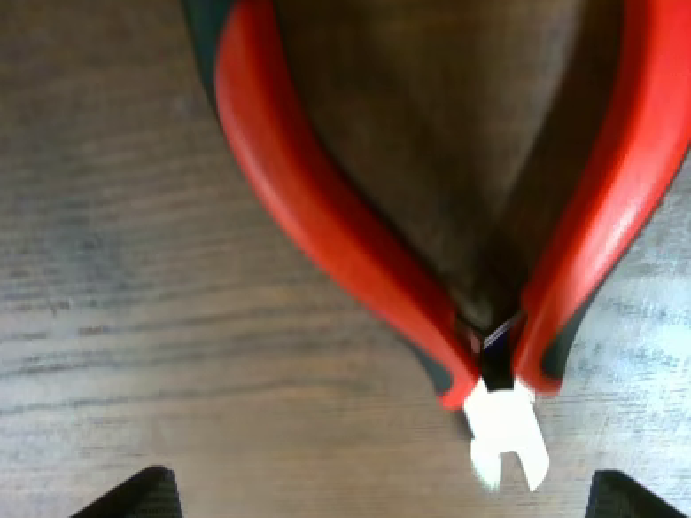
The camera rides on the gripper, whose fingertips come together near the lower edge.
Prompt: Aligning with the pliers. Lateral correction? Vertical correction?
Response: Roughly 2.0 cm to the right and 1.5 cm up.

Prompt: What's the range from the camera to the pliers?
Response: Depth: 10.3 cm.

